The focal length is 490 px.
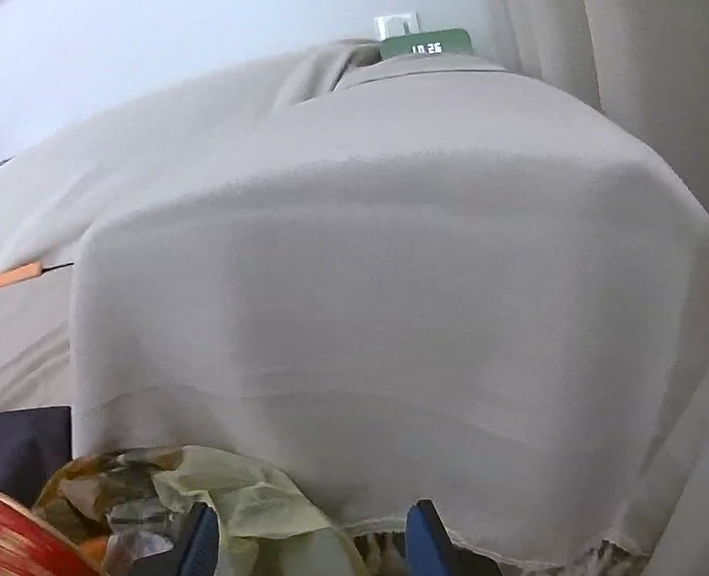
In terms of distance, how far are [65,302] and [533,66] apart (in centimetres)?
73.6

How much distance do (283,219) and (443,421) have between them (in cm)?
10.9

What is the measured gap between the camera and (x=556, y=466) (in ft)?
0.662

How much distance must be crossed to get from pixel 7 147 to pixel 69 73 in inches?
12.52

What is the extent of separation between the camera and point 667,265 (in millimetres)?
154

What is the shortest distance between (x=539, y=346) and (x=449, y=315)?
3.7cm

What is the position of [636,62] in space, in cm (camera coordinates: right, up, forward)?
(13.8, 11.8, 19.7)

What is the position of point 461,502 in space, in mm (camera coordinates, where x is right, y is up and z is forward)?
(55, -104, 224)

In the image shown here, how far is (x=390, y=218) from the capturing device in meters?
0.179

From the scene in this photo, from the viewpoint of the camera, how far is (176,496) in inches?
8.19

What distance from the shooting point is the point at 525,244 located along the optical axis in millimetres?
169

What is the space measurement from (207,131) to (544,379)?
779 mm

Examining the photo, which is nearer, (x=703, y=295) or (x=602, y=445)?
(x=703, y=295)

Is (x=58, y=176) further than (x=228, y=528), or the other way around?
(x=58, y=176)

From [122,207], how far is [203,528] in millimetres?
170

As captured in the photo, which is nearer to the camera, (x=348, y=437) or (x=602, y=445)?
(x=602, y=445)

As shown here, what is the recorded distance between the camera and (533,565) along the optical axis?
0.743 ft

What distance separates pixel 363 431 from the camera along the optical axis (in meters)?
0.221

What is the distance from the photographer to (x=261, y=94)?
30.76 inches

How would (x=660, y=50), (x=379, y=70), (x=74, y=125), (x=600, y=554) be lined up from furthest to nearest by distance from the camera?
(x=74, y=125) → (x=379, y=70) → (x=600, y=554) → (x=660, y=50)

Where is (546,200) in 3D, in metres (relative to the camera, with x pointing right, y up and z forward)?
(0.066, 0.032, 0.161)

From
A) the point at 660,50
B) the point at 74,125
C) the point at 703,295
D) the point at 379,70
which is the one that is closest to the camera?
the point at 703,295

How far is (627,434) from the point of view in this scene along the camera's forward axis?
191 millimetres
